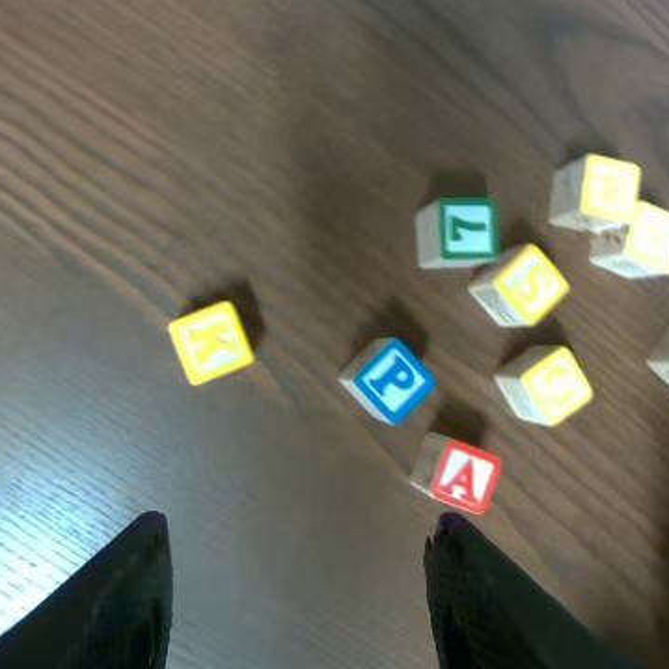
Input: Estimate how much forward motion is left before the fingertips draw level with the wooden block seen at x=541, y=381.
Output: 0.186 metres
Input: How much more forward travel do the fingers need to be level with the cube seen at x=388, y=381?
Output: 0.175 metres
Input: What's the horizontal offset of the cube seen at x=388, y=381 from the tool tip in this view?
Output: right: 0.044 metres
Input: Should the hand be moved left or right to match up with the yellow block seen at x=209, y=340?
Output: left
Input: Checking: how far is the yellow block seen at x=209, y=340 from my camera right now?
Output: 0.271 metres
Input: Looking at the image, how far left or right of the fingertips is the wooden block seen at x=541, y=381?
Output: right: 0.121 metres
